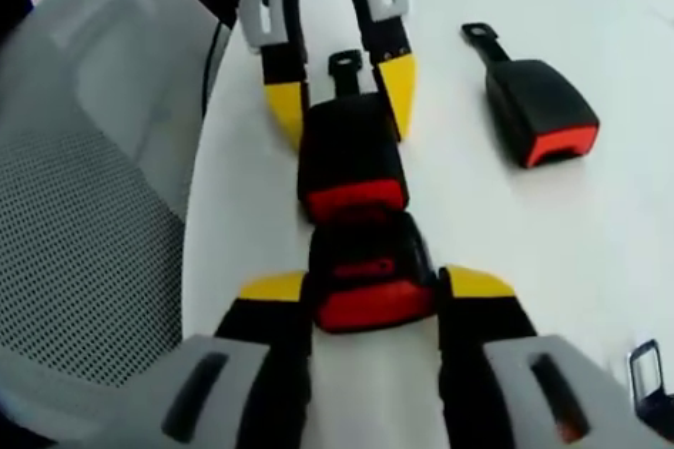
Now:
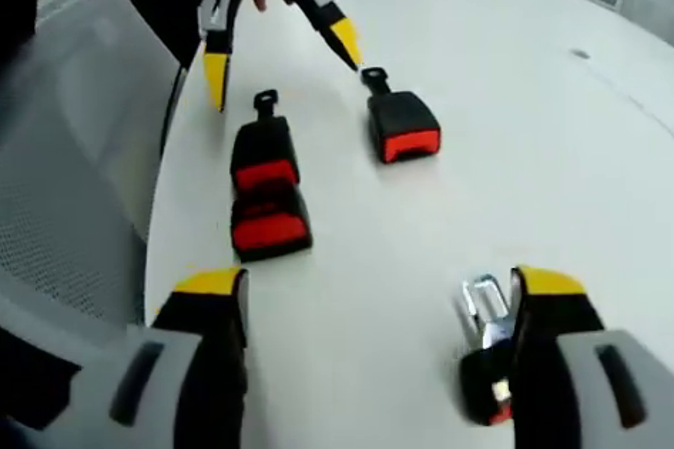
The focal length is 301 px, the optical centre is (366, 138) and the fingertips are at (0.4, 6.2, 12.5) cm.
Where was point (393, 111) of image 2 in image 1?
[536, 97]
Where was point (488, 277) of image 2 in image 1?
[652, 343]
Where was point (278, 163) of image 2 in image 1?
[382, 180]
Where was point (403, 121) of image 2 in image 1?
[554, 114]
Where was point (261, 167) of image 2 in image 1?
[353, 187]
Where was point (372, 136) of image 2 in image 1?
[499, 123]
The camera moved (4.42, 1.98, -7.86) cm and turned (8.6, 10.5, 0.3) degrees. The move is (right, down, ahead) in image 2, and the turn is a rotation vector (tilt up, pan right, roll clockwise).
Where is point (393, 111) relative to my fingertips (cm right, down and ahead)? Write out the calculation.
Match in image 1: (536, 97)
Lens distortion: too large to triangulate
Depth by eye: about 24.3 cm
Right of the camera = (x - centre x) * depth / focal length = (393 - 366) * 24.3 / 301 = 2.2 cm
Down from the camera = (y - centre y) * depth / focal length = (111 - 138) * 24.3 / 301 = -2.2 cm
From the fingertips = (right, down, depth) - fingertips = (2.2, -2.2, 24.3) - (0.4, 6.2, 12.5) = (1.8, -8.4, 11.8) cm
If I closed now, would that point be between the fingertips? no
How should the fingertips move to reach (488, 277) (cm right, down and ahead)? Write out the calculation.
Match in image 1: (652, 343)
Lens distortion: too large to triangulate
Depth by eye: about 14.9 cm
Right of the camera: about 7.0 cm
Down from the camera: about 8.0 cm
From the fingertips = (right, down, depth) - fingertips = (7.0, 8.0, 14.9) - (0.4, 6.2, 12.5) = (6.6, 1.8, 2.4) cm
If I closed now, would that point be between the fingertips? no
